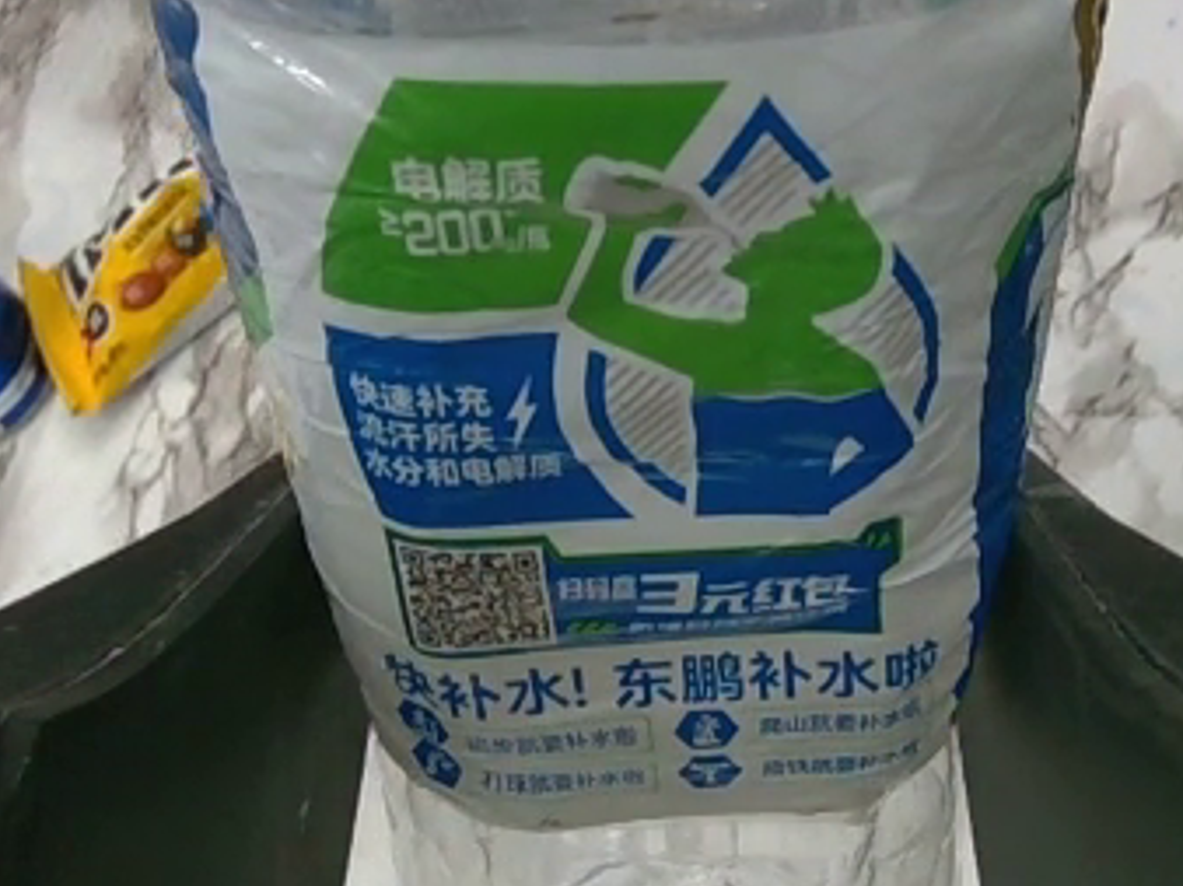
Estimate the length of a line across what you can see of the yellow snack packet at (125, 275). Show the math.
Actual span ≈ 4.1 cm
Endpoints: (99, 235), (173, 350)
Span in pixels = √((173 - 99)² + (350 - 235)²) = 137 px
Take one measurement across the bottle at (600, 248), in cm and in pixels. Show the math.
Actual span ≈ 5.4 cm
Endpoints: (225, 248), (1055, 248)
Span in pixels = 1055 - 225 = 830 px
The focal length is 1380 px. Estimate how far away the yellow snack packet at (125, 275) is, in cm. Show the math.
Depth = focal length · actual span / span in pixels = 1380 · 4.1 / 137 = 41.3 cm
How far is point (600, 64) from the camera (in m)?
0.074
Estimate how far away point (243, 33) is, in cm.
7.6
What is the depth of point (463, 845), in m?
0.121
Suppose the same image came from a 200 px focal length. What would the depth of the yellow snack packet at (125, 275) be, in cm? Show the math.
Depth = focal length · actual span / span in pixels = 200 · 4.1 / 137 = 6.0 cm
